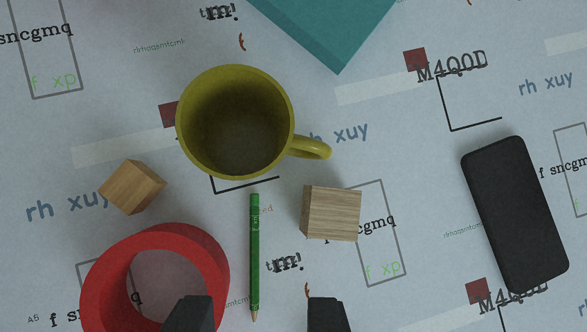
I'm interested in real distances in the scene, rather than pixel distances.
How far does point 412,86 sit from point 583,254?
0.859ft

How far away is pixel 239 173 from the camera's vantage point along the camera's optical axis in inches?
10.99

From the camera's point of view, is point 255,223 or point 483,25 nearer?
point 255,223

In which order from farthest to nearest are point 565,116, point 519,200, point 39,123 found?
point 565,116 > point 519,200 > point 39,123

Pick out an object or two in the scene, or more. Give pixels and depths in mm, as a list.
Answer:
- pencil (254, 256): 274 mm
- block (330, 213): 250 mm
- phone (515, 214): 310 mm
- mug (240, 124): 281 mm

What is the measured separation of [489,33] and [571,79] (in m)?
0.108

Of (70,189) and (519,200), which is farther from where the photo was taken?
(519,200)

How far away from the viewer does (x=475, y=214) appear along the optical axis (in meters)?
0.313

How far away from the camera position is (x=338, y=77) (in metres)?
0.300

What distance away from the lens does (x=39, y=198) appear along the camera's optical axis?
10.23 inches

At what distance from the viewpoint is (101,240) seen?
0.869ft

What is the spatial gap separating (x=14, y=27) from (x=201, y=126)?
18.5 cm

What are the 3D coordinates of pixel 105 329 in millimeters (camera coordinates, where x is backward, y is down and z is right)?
(-219, 118, -135)

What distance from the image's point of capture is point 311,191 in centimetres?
25.1

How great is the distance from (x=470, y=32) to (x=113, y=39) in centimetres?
35.3

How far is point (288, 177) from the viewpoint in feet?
0.949

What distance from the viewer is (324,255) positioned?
291 mm

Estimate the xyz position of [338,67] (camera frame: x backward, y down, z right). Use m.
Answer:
(-0.285, -0.092, 0.042)
